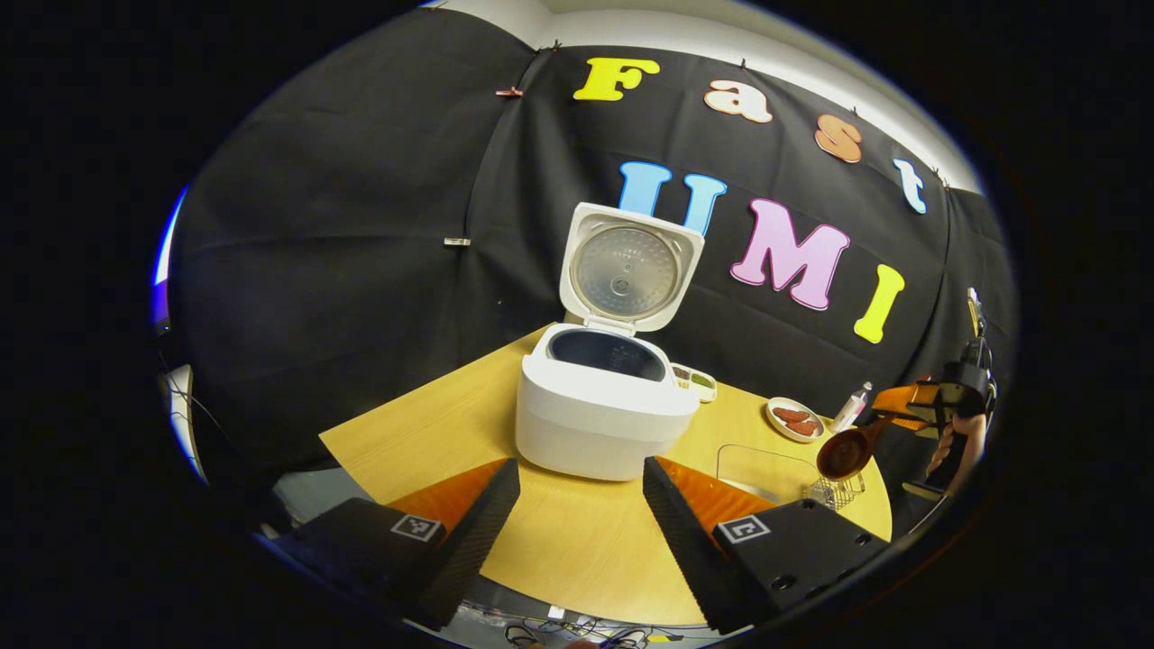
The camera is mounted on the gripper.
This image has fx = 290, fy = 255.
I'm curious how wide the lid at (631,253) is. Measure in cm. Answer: approximately 23.8 cm
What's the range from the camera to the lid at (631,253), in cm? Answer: approximately 49.5 cm
